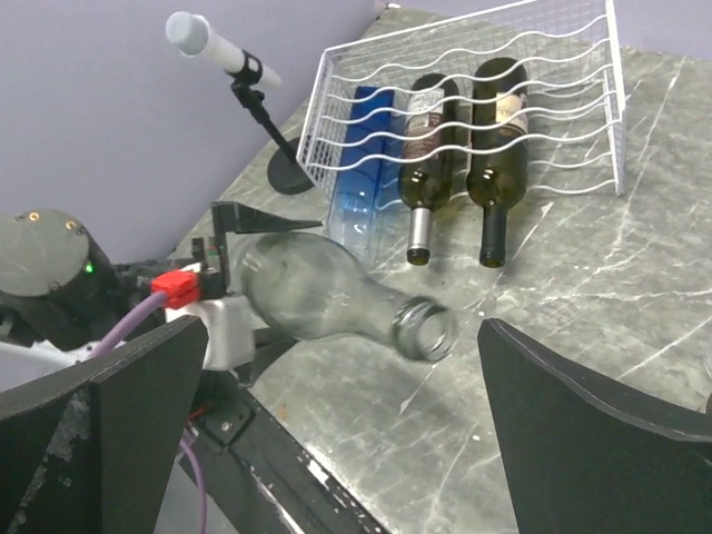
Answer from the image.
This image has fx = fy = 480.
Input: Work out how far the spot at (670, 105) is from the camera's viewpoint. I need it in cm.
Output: I'd estimate 61.3 cm.
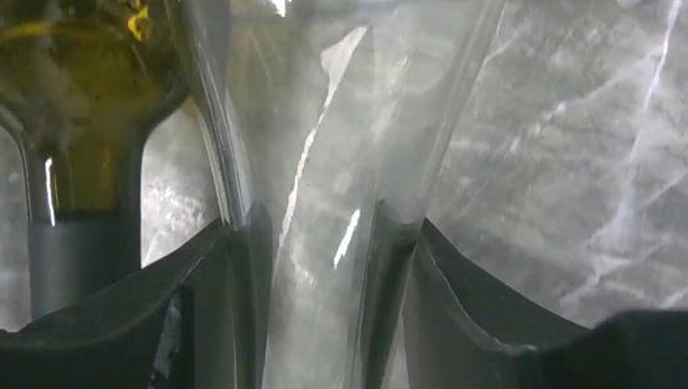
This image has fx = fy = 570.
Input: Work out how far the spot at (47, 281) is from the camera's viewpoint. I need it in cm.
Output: I'd estimate 14.5 cm.
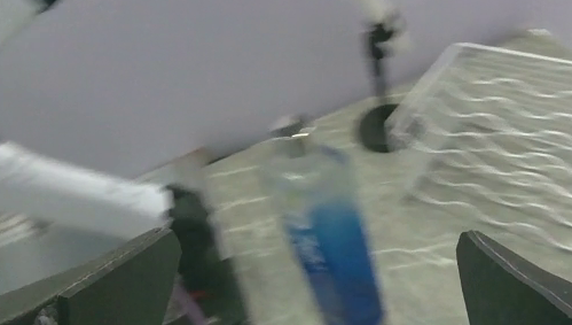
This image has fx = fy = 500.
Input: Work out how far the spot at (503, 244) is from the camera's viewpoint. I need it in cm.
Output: I'd estimate 62.7 cm.
